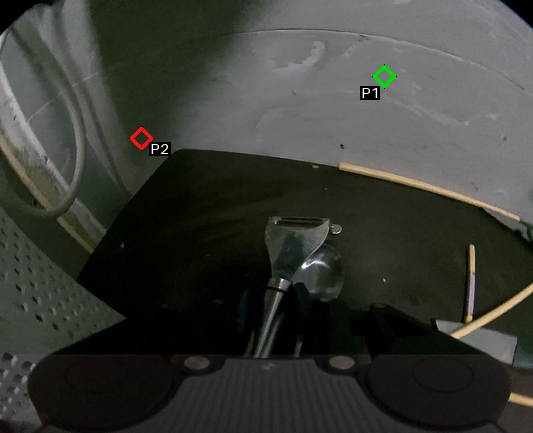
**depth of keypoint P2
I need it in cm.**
32.3 cm

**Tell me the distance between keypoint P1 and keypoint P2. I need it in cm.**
33.4 cm

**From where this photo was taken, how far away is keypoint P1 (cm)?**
15.9 cm

